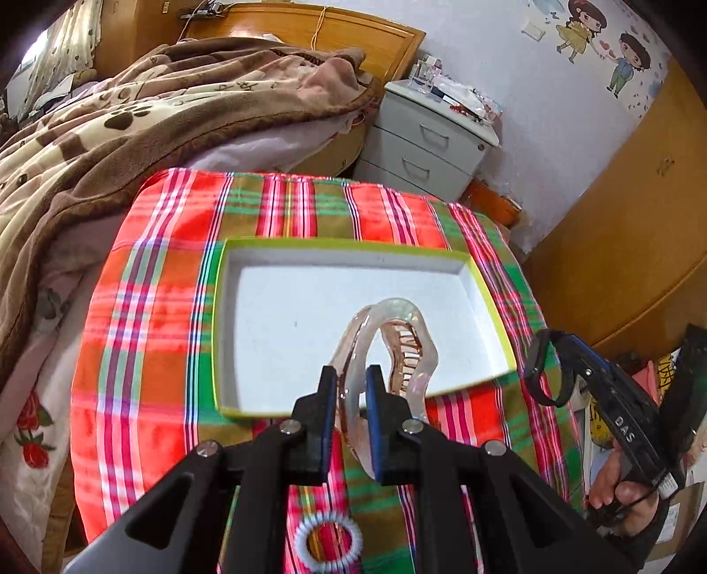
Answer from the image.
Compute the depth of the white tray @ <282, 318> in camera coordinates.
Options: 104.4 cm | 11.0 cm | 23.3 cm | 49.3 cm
23.3 cm
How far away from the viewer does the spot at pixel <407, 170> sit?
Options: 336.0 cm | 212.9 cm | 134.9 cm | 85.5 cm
85.5 cm
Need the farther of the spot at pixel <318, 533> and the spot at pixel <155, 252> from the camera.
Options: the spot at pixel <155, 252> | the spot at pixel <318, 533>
the spot at pixel <155, 252>
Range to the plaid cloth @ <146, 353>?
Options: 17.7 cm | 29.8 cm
17.7 cm
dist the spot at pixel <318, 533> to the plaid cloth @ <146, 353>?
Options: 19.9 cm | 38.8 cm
19.9 cm
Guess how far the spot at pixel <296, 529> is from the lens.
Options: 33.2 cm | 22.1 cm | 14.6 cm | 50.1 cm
14.6 cm
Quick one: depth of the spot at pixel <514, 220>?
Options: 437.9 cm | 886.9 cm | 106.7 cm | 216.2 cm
106.7 cm
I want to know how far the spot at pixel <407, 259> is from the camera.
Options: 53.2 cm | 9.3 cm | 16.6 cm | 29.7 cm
29.7 cm
